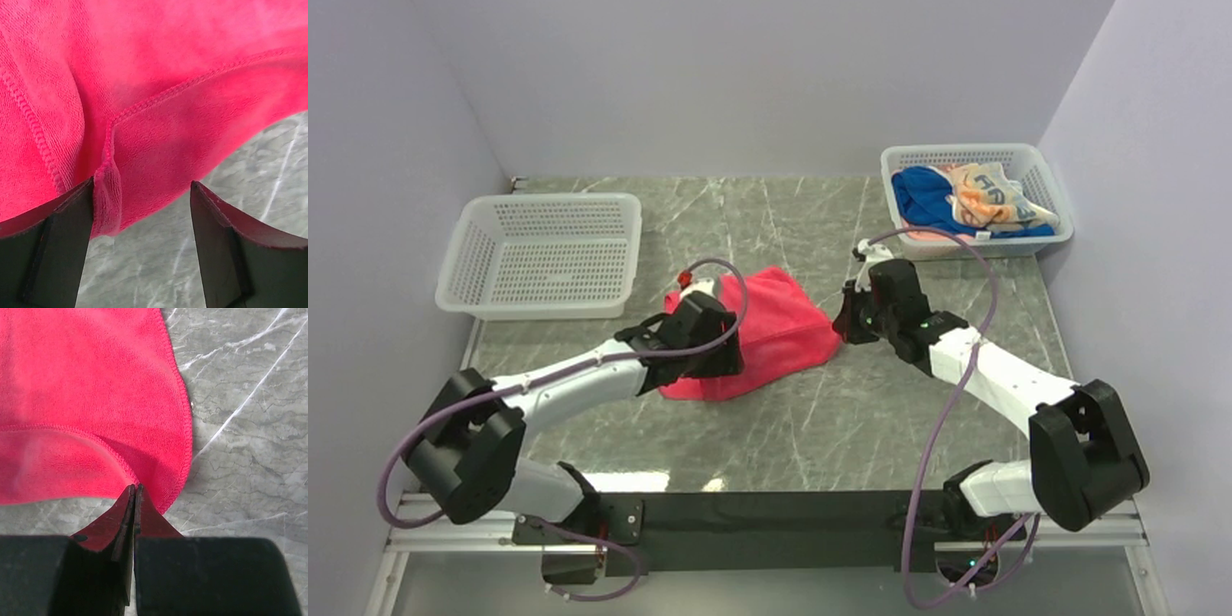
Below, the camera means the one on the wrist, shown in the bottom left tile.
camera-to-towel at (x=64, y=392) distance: 9.8 inches
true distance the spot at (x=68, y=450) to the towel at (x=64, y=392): 2.4 inches
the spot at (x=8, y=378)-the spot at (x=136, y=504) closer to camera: the spot at (x=136, y=504)
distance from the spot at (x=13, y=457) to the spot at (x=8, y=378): 3.2 inches
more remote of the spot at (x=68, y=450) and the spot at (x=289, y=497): the spot at (x=68, y=450)
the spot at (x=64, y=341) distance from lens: 9.6 inches
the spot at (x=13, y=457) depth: 10.0 inches
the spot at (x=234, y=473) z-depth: 8.5 inches
